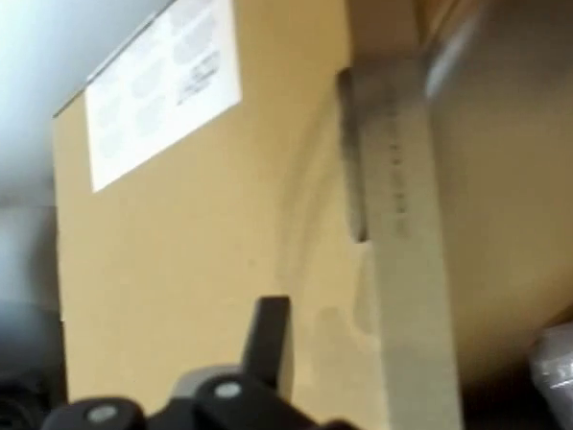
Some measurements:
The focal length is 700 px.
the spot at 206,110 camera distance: 9 in.
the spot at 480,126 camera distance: 9 in.
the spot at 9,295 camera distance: 78 in.
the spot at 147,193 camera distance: 11 in.
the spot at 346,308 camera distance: 7 in.
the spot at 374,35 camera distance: 7 in.
